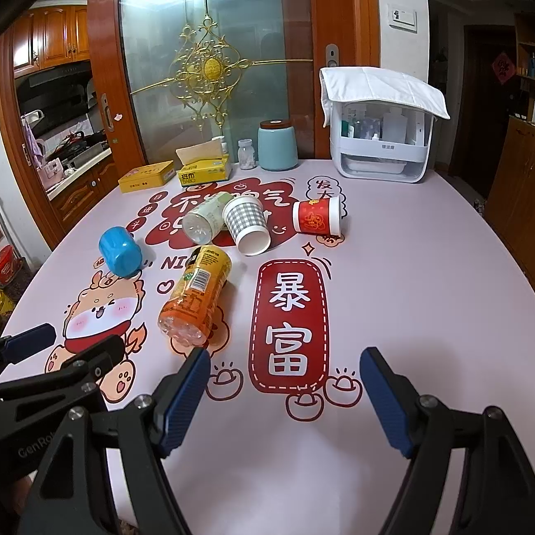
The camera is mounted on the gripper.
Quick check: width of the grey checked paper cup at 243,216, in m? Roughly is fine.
Width-wise, the grey checked paper cup at 243,216 comes in at 0.06 m.
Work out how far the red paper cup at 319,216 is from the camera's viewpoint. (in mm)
Measured from the camera, the red paper cup at 319,216 is 388 mm away.
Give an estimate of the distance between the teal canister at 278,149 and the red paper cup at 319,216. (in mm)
Between the teal canister at 278,149 and the red paper cup at 319,216, the distance is 332 mm.
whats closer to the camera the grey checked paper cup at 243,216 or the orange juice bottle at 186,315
Between the grey checked paper cup at 243,216 and the orange juice bottle at 186,315, the one more in the foreground is the orange juice bottle.
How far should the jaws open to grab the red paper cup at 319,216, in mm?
The real width of the red paper cup at 319,216 is roughly 77 mm.
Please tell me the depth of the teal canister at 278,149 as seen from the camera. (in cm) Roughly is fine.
The camera is separated from the teal canister at 278,149 by 60 cm.
